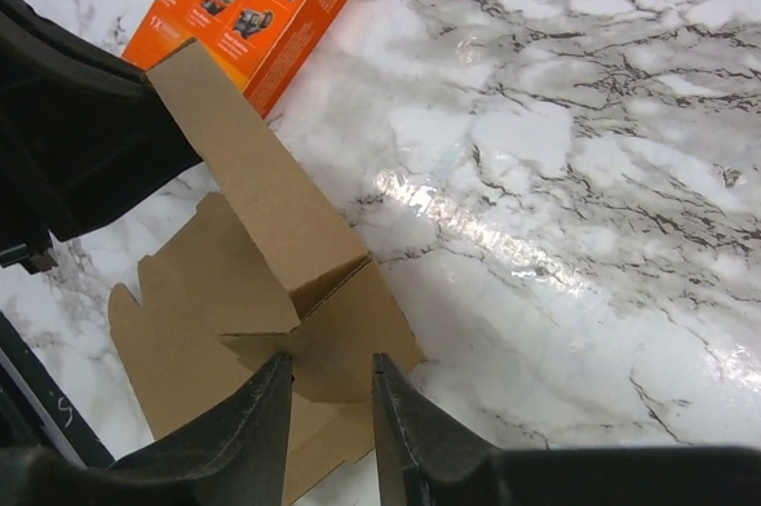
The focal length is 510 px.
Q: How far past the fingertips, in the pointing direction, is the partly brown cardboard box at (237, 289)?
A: about 9.2 centimetres
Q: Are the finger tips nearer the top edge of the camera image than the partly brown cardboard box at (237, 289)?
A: no
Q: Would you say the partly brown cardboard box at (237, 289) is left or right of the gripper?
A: left
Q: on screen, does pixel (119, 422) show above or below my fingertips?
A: below
